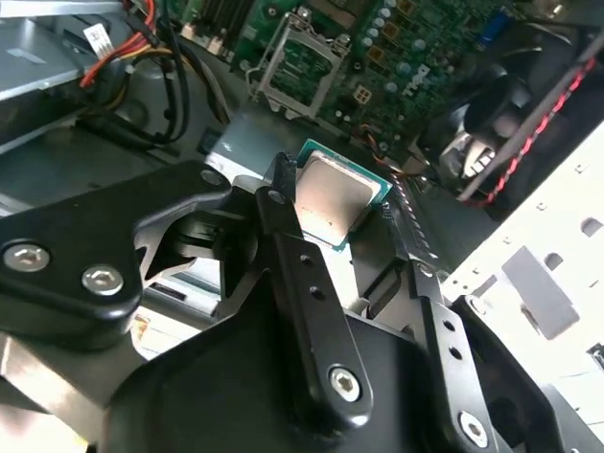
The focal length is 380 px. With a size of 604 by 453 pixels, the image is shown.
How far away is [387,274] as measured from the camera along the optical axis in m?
0.129

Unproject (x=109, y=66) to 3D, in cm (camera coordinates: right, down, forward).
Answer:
(-15.5, -12.9, 30.1)

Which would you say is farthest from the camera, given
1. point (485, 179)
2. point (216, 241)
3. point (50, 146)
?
point (50, 146)

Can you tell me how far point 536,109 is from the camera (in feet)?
0.551

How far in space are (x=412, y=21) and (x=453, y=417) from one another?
0.934 ft

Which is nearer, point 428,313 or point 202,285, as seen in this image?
point 428,313

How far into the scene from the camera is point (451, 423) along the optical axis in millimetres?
67

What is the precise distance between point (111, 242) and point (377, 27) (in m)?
0.271

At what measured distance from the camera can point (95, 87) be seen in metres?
0.297

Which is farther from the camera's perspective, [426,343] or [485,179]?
[485,179]

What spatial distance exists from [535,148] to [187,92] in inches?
9.45

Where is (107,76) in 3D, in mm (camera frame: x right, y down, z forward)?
(-159, -123, 306)

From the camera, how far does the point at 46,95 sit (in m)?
0.238

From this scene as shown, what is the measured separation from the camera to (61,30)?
0.290m

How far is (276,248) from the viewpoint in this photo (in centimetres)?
8.9

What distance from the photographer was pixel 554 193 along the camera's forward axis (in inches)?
6.85

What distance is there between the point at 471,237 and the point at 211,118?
231mm

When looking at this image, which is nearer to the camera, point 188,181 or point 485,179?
point 188,181

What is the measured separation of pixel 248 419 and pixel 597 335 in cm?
54.6

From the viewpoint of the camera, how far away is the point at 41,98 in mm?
235

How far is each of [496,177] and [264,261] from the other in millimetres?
141

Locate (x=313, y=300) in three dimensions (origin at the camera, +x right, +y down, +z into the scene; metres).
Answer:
(0.002, 0.015, 0.078)

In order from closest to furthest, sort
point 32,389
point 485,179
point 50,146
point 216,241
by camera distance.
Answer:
1. point 32,389
2. point 216,241
3. point 485,179
4. point 50,146
